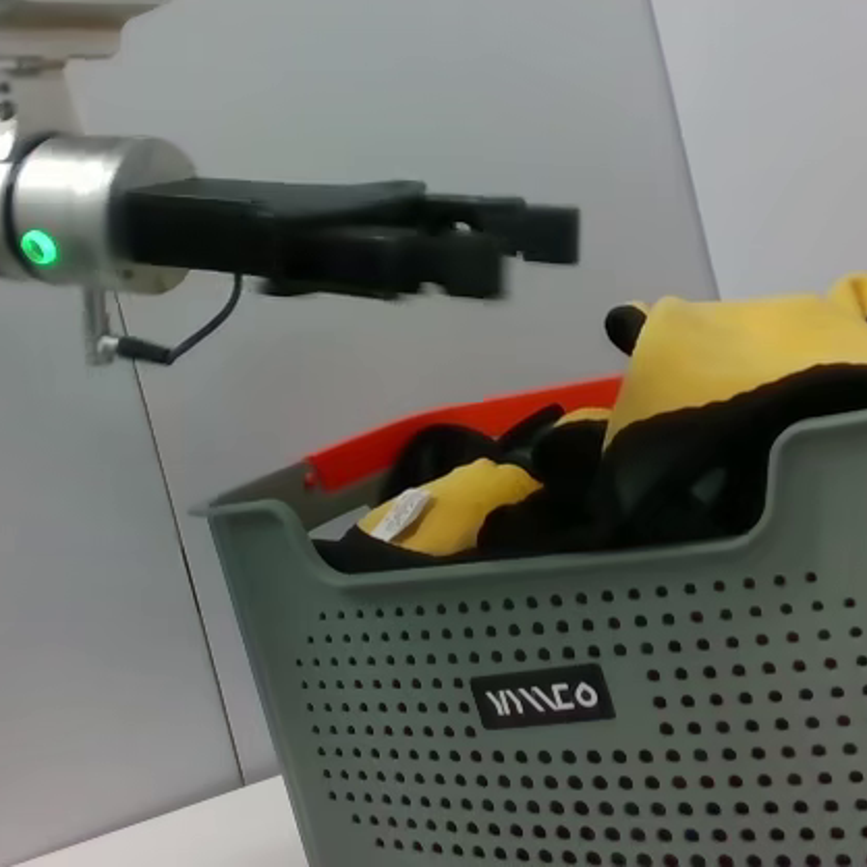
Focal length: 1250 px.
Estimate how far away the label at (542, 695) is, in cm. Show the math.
Actual span ≈ 2.3 cm
Edge pixels: (539, 670), (546, 725)
Span in pixels = √((546 − 539)² + (725 − 670)²) = 55 px
Depth = focal length × actual span ÷ span in pixels = 1250 × 2.3 ÷ 55 = 52.3 cm
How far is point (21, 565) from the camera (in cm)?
75.1
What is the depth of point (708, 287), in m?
0.850
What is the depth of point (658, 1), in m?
0.829
